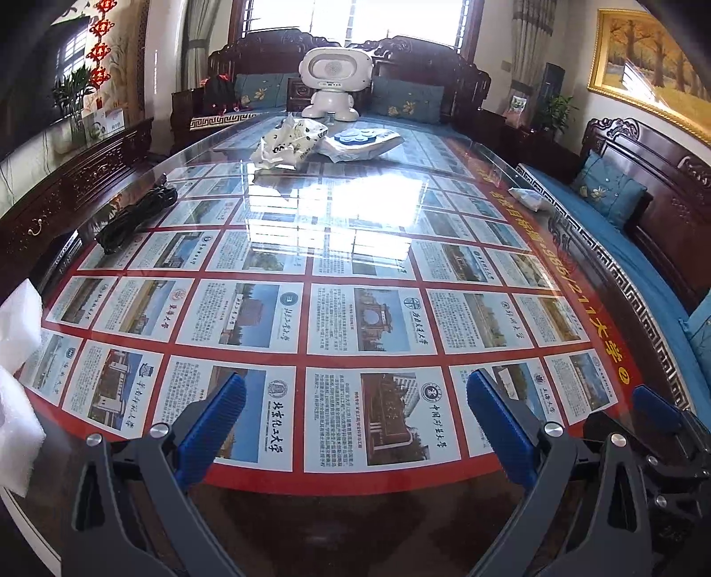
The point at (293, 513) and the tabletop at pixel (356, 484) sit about 40 mm from each other.
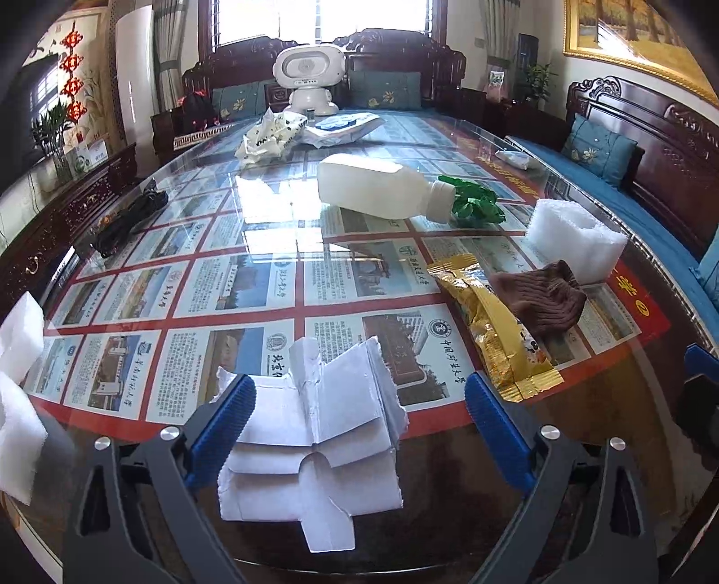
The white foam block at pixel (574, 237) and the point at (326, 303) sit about 221 mm from each other.
